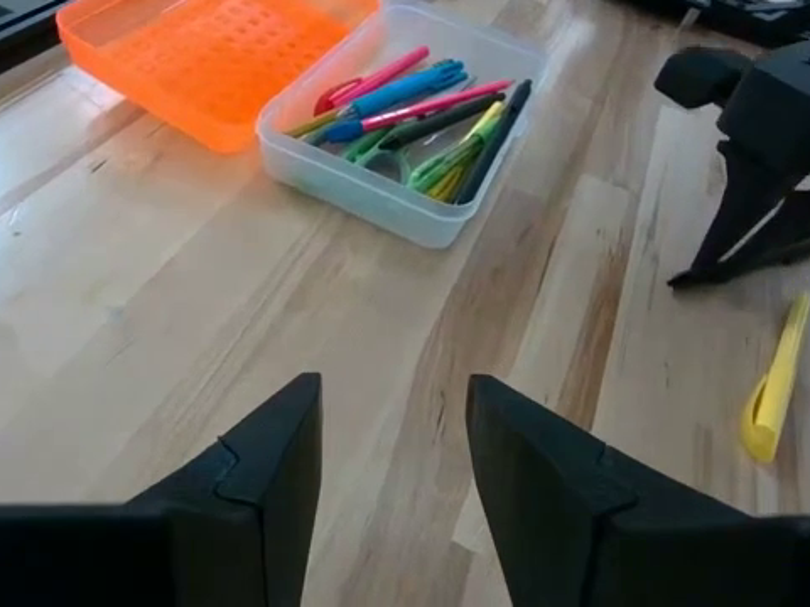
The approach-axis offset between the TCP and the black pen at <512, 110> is 29.4 centimeters.
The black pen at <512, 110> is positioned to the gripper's right.
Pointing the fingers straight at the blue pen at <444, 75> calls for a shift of 5.6 centimeters right and 8.0 centimeters up.
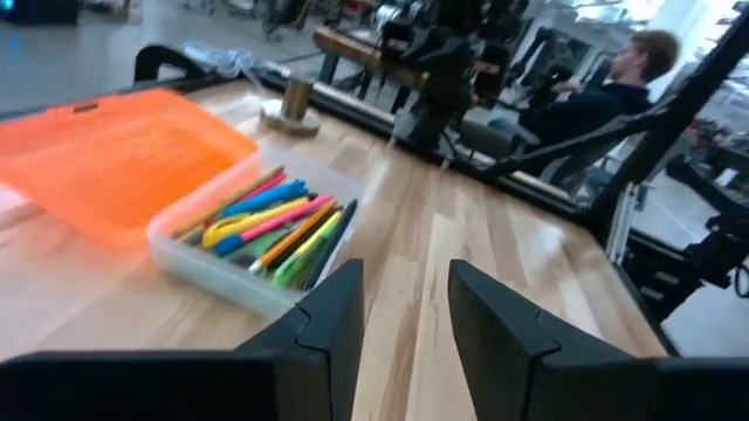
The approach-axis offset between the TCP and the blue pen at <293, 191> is 30.4 centimeters.
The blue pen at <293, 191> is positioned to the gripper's left.
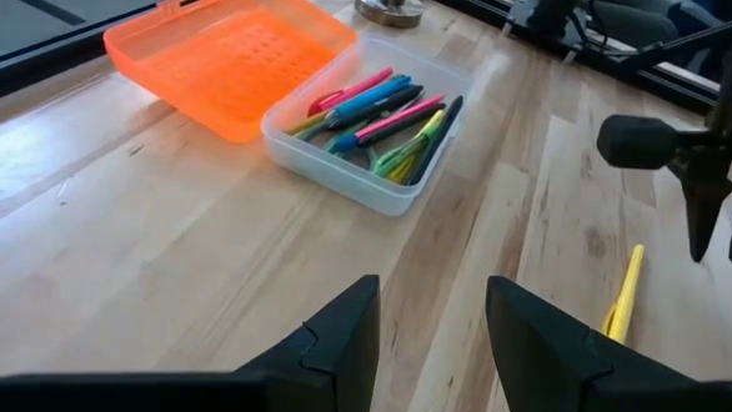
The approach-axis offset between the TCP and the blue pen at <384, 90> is 33.0 centimeters.
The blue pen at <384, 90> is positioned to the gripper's left.
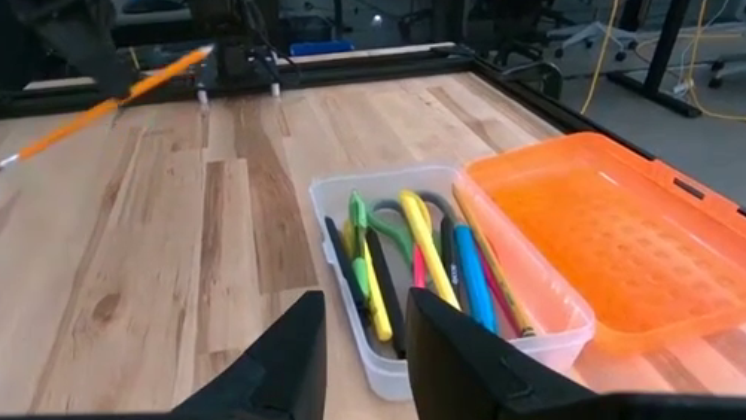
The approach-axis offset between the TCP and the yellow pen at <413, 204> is 26.0 centimeters.
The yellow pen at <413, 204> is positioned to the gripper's right.
